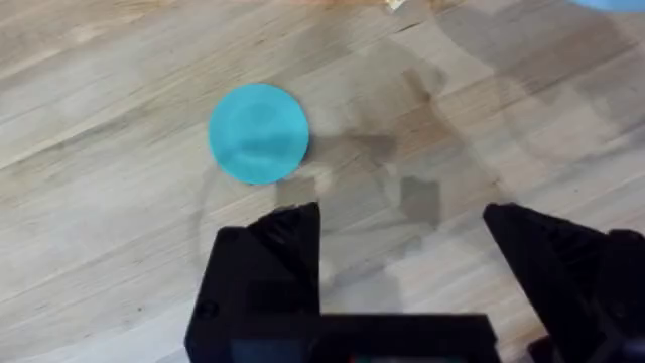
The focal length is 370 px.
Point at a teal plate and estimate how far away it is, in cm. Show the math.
Location: (258, 132)
Endpoints: (258, 83), (258, 184)
Span in the image = 184 - 83 = 101 px
Real span ~ 11.5 cm
Distance from the camera = focal length * real span / span in the image = 370 * 11.5 / 101 = 42.1 cm
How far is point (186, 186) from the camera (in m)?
0.426
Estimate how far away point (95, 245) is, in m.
0.423
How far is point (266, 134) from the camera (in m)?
0.423
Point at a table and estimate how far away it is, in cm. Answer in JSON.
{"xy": [121, 81], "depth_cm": 42.1}
